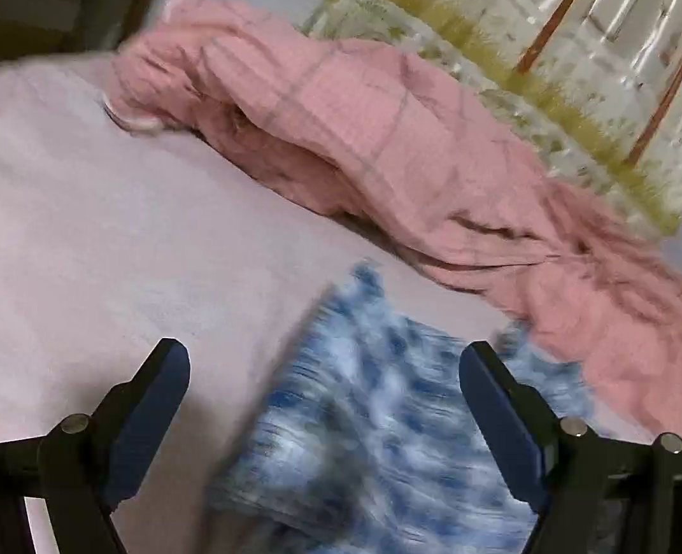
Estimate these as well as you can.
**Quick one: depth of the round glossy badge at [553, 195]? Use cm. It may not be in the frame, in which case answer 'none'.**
none

**Distance, point [444, 305] to the rumpled pink quilt at [388, 144]? Use cm. It may not be in the frame, in which case answer 'none'.**
21.7 cm

